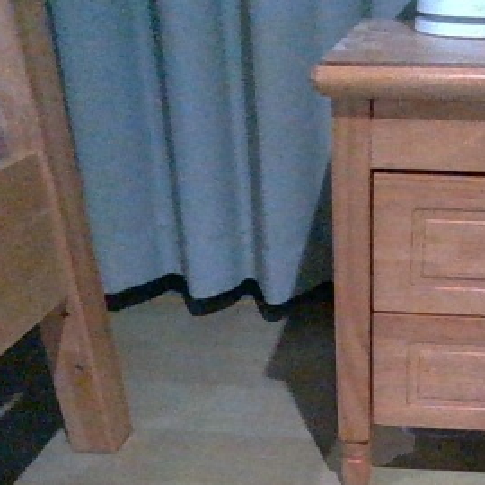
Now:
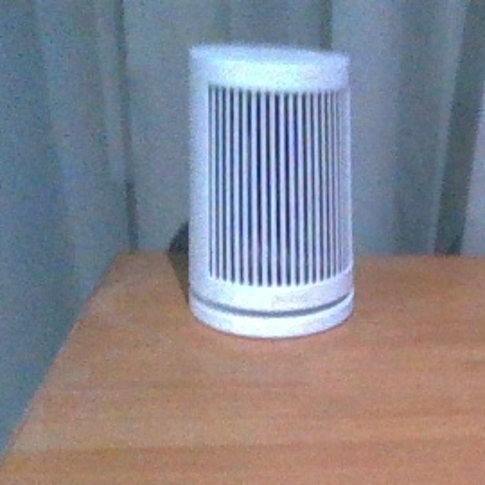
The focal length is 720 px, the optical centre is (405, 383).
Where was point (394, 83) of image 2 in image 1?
out of view
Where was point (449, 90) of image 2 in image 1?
out of view
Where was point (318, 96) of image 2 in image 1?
out of view
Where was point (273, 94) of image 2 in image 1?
out of view
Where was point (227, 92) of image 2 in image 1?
out of view
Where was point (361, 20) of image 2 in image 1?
out of view
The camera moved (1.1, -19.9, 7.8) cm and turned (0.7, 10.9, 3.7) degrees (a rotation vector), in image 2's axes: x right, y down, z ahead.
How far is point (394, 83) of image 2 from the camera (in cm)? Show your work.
In image 1: out of view, so can't triangulate
Depth ≈ 66.0 cm
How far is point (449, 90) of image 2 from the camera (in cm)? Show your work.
In image 1: out of view, so can't triangulate
Depth ≈ 68.6 cm
